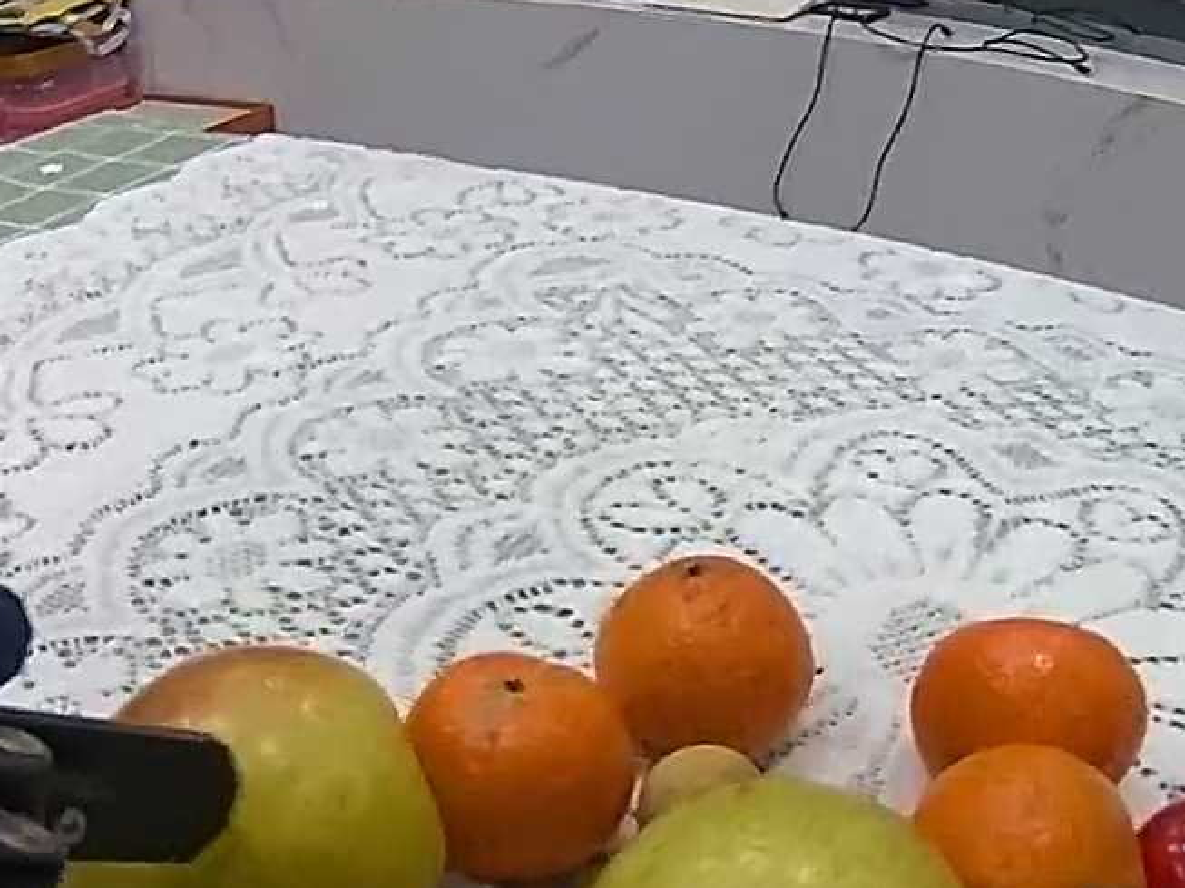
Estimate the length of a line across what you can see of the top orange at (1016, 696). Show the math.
Real span ≈ 4.7 cm
Edges: (911, 692), (1145, 702)
Span in pixels = √((1145 − 911)² + (702 − 692)²) = 234 px
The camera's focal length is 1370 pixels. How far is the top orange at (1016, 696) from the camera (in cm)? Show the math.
Distance from the camera = focal length × real span / span in pixels = 1370 × 4.7 / 234 = 27.5 cm
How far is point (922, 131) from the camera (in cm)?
156.4
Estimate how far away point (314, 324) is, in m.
0.468
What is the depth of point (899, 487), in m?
0.397
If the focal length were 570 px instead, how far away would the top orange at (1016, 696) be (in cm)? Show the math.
Distance from the camera = focal length × real span / span in pixels = 570 × 4.7 / 234 = 11.4 cm
